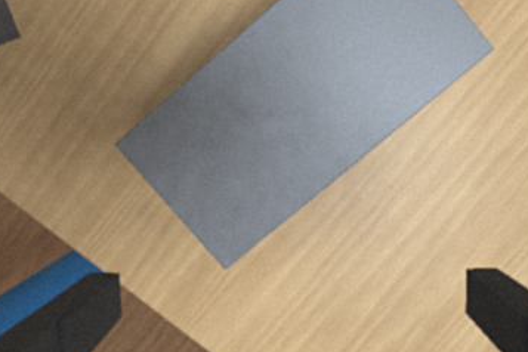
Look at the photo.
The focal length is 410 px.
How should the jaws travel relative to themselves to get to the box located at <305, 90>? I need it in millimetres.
6 right; 65 up; 56 forward
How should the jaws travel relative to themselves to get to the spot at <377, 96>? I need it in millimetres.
37 right; 63 up; 55 forward
